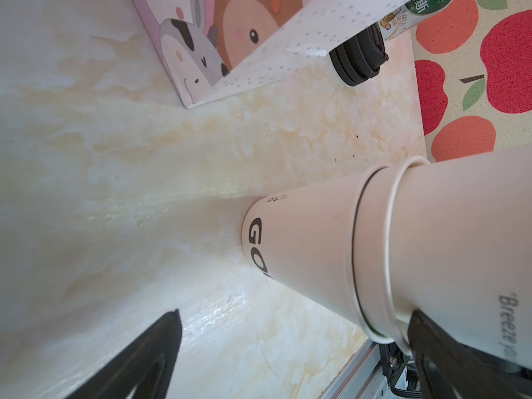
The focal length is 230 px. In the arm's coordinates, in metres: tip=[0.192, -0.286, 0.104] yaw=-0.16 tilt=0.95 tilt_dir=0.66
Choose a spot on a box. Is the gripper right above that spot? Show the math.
Box: pixel (234, 34)
Where the gripper would land: (194, 285)
Error right in the picture ≈ -0.021 m (measured parallel to the ground, though from here the point appears right of the landing spot)
Error up in the picture ≈ 0.120 m
Picture right, in the arm's axes = (cos(yaw), sin(yaw)) = (cos(-0.16), sin(-0.16)) = (0.987, -0.159)
Picture up, in the arm's axes = (-sin(yaw), cos(yaw)) = (0.159, 0.987)
Move = error right × picture right + error up × picture up = -0.021 × (0.987, -0.159) + 0.120 × (0.159, 0.987) = (-0.002, 0.122) m
Target = tip + move = (0.192, -0.286) + (-0.002, 0.122) = (0.190, -0.164) m
Distance to move = √((-0.002)² + 0.122²) = 0.122 m
Lined up (within 0.02 m)? 0.122 ≥ 0.02, so no
